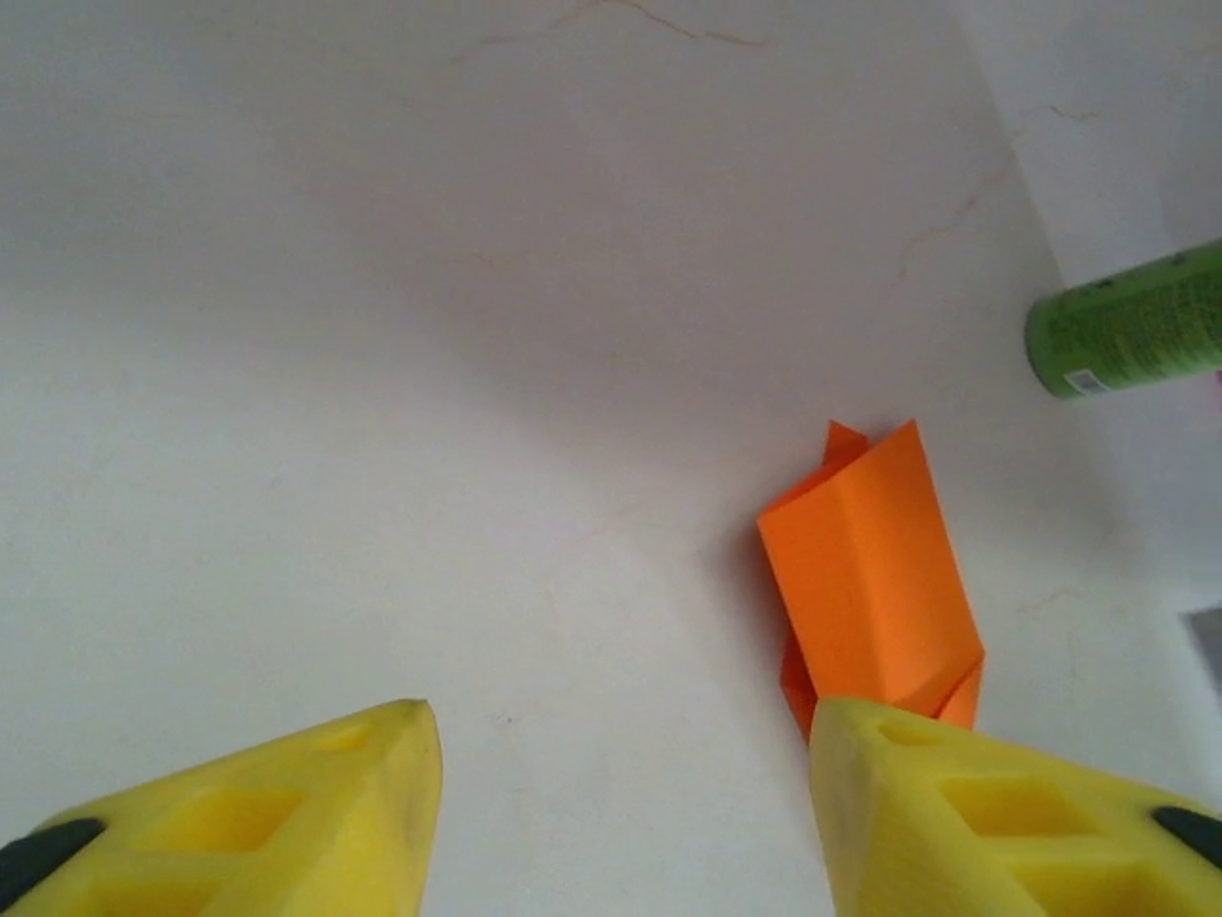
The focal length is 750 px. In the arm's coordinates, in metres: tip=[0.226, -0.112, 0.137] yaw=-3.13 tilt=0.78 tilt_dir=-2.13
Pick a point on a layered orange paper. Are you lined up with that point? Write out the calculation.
Layered orange paper: at (854, 539)
Where the gripper would land if lowered straight down: (405, 664)
Offset right in the image ≈ 0.142 m
Offset up in the image ≈ 0.035 m
Image right, in the arm's axes = (cos(yaw), sin(yaw)) = (cos(-3.13), sin(-3.13)) = (-1.000, -0.012)
Image up, in the arm's axes = (-sin(yaw), cos(yaw)) = (0.012, -1.000)
Move = offset right · image right + offset up · image up = 0.142 · (-1.000, -0.012) + 0.035 · (0.012, -1.000) = (-0.142, -0.037) m
New position = tip + move = (0.226, -0.112) + (-0.142, -0.037) = (0.084, -0.149) m
Length of the move = √((-0.142)² + (-0.037)²) = 0.147 m
Lined up (within 0.02 m)? 0.147 ≥ 0.02, so no
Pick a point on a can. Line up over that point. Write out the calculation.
Can: at (1138, 325)
Where the gripper would land if lowered straight down: (405, 664)
Offset right in the image ≈ 0.273 m
Offset up in the image ≈ 0.122 m
Image right, in the arm's axes = (cos(yaw), sin(yaw)) = (cos(-3.13), sin(-3.13)) = (-1.000, -0.012)
Image up, in the arm's axes = (-sin(yaw), cos(yaw)) = (0.012, -1.000)
Move = offset right · image right + offset up · image up = 0.273 · (-1.000, -0.012) + 0.122 · (0.012, -1.000) = (-0.272, -0.125) m
New position = tip + move = (0.226, -0.112) + (-0.272, -0.125) = (-0.046, -0.237) m
Length of the move = √((-0.272)² + (-0.125)²) = 0.299 m
Already lined up (within 0.02 m)? 0.299 ≥ 0.02, so no
